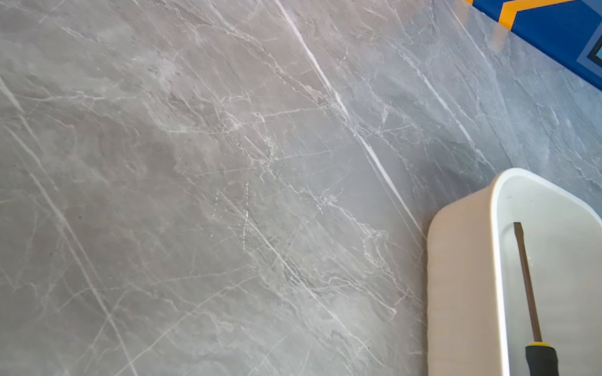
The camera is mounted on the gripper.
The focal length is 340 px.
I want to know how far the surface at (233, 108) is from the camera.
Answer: 233 millimetres
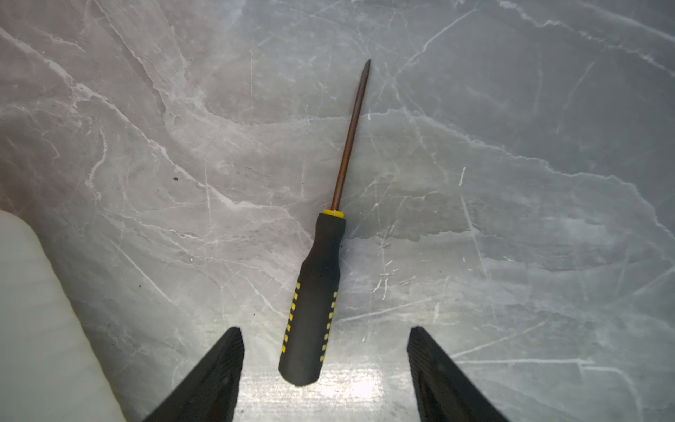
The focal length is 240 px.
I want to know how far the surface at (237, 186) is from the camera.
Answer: 166 millimetres
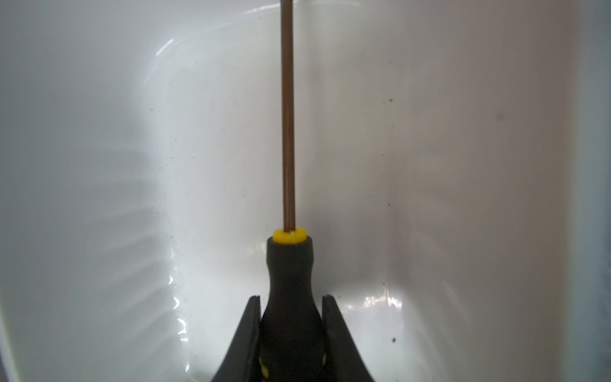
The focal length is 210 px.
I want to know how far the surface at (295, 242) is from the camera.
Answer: 81 millimetres
